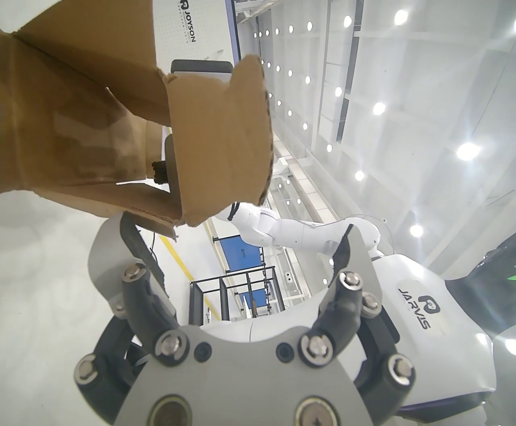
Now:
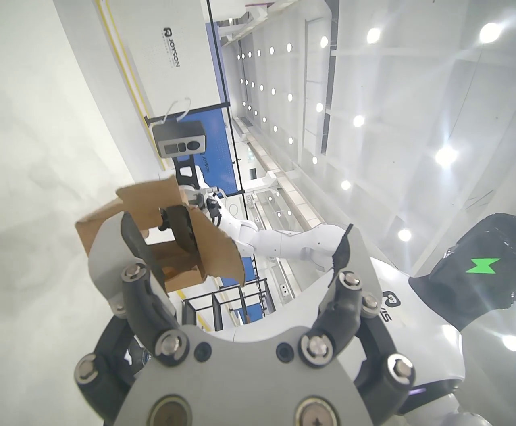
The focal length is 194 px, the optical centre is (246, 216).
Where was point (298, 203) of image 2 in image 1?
[308, 192]
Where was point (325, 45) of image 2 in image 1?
[348, 25]
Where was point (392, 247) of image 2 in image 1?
[403, 243]
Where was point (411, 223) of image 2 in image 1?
[425, 218]
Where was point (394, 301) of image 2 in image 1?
[433, 306]
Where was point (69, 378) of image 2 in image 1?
hidden
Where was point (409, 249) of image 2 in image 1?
[422, 245]
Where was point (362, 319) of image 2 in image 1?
on the gripper
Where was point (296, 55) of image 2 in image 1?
[316, 35]
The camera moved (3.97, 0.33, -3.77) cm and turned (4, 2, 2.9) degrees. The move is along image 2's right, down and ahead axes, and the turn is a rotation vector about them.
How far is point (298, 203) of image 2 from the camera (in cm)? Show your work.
Match in image 1: (308, 192)
Lens distortion: small
Corrected for the turn = (308, 192) rotated by (-4, -2, -2.9) degrees = (299, 203)
Parallax in x = 299 - 298 = 1 px, too small to triangulate
Depth by eye ≈ 629.4 cm
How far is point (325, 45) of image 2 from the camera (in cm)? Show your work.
Match in image 1: (348, 25)
Lens distortion: too large to triangulate
Depth by eye ≈ 420.6 cm
